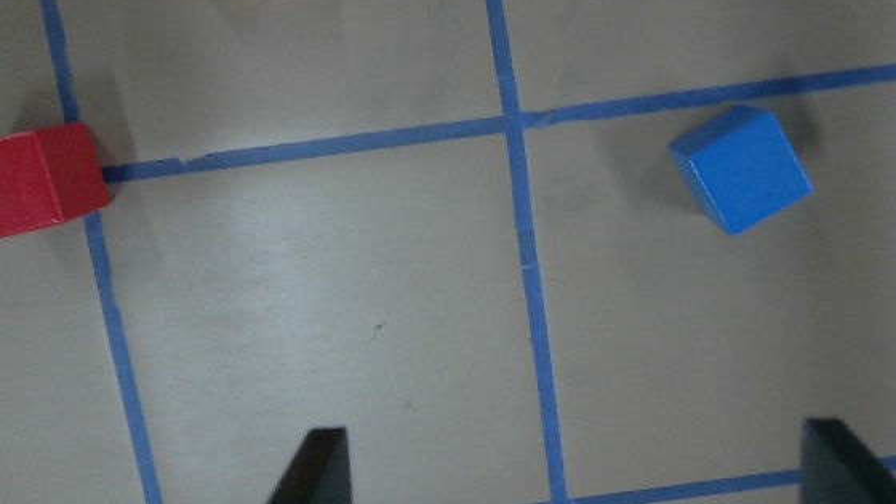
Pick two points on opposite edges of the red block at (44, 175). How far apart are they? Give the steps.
Actual size ≈ 4.7 cm
Edges: (34, 131), (56, 223)
Size in the image = √((56 - 34)² + (223 - 131)²) = 95 px
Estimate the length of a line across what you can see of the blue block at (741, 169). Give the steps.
Actual size ≈ 6.1 cm
Edges: (713, 118), (767, 216)
Size in the image = √((767 - 713)² + (216 - 118)²) = 112 px
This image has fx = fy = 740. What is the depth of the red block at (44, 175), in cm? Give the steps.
Distance from the camera = focal length · actual size / size in the image = 740 · 4.7 / 95 = 36.6 cm
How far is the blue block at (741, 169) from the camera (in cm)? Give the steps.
Distance from the camera = focal length · actual size / size in the image = 740 · 6.1 / 112 = 40.3 cm
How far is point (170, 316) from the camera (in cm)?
43.7
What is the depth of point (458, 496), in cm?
45.9
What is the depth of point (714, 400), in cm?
45.3
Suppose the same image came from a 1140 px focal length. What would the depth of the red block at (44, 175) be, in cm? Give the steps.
Distance from the camera = focal length · actual size / size in the image = 1140 · 4.7 / 95 = 56.4 cm
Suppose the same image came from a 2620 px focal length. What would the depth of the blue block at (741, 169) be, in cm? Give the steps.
Distance from the camera = focal length · actual size / size in the image = 2620 · 6.1 / 112 = 142.7 cm
